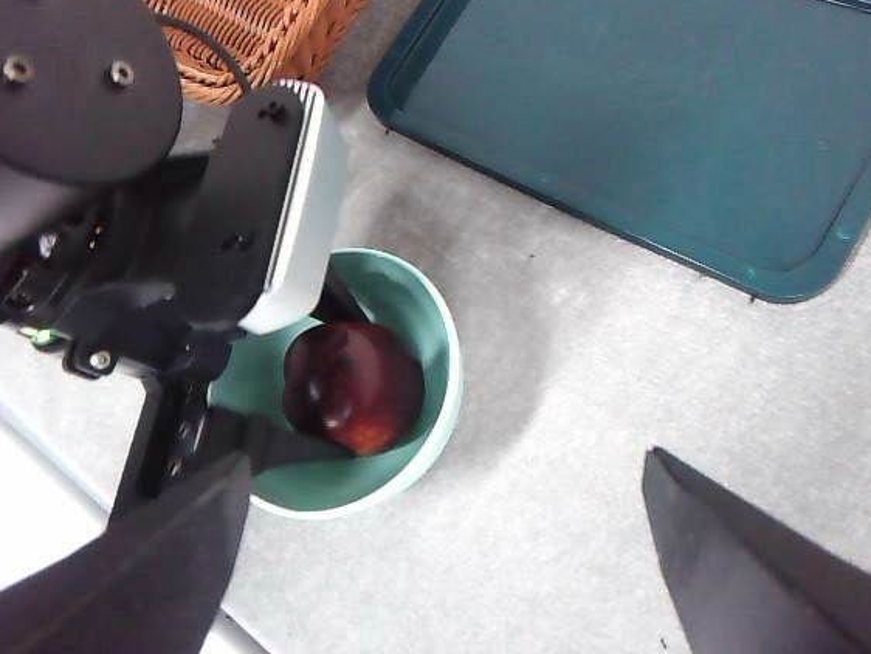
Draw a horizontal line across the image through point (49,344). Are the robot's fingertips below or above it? below
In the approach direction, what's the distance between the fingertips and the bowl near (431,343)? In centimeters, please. 19.8 centimeters
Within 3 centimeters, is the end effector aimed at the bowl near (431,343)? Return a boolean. false
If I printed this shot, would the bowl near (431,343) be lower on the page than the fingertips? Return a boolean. false
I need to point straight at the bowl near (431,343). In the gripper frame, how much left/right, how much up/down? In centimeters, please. left by 0.7 centimeters; down by 6.5 centimeters
